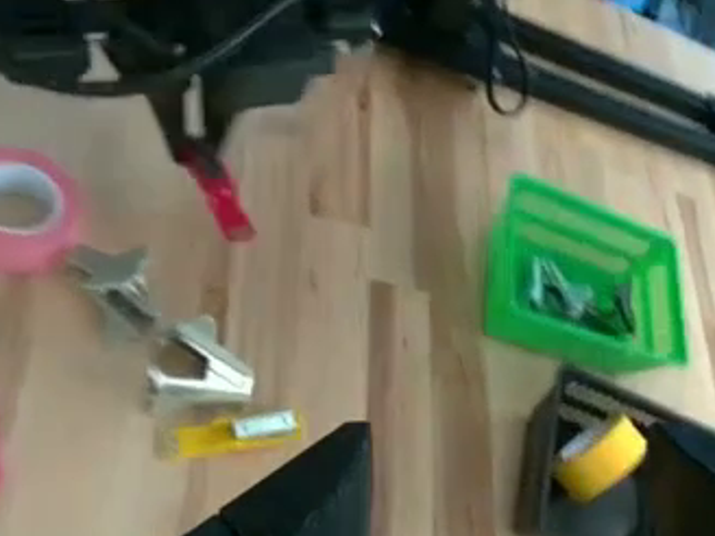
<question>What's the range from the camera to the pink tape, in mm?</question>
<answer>352 mm</answer>
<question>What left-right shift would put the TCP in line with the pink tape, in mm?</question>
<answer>235 mm left</answer>
